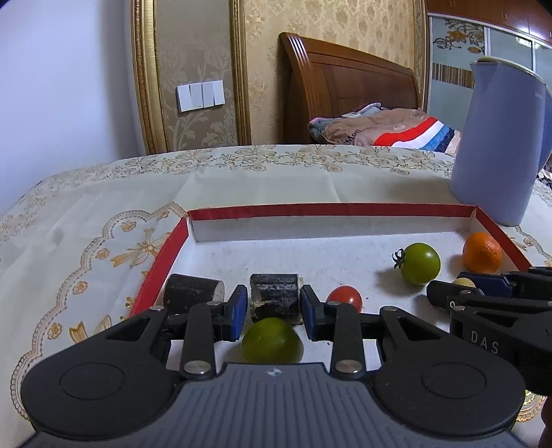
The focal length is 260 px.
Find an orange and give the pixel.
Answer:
[481,257]

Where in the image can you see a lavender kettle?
[500, 138]

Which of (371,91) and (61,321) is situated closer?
(61,321)

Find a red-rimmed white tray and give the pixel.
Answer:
[331, 210]

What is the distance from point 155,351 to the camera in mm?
70

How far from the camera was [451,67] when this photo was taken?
2.255m

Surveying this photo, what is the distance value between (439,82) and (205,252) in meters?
3.772

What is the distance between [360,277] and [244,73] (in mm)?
894

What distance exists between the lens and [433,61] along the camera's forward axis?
7.902 feet

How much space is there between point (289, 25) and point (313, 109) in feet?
1.448

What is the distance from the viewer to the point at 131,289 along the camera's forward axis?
19.0 centimetres

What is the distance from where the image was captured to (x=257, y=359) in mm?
123

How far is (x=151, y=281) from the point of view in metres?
0.163

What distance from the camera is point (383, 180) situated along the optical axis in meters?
0.364

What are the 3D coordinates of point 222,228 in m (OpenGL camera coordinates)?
(-0.047, 0.001, -0.237)

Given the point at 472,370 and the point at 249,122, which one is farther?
the point at 249,122

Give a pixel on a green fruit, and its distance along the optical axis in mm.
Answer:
[271, 341], 125 mm

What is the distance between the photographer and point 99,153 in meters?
0.675

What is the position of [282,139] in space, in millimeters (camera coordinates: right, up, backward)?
(43, 422, -1166)

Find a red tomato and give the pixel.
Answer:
(345,298)

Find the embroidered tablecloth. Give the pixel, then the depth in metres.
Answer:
[86, 224], 0.285 metres
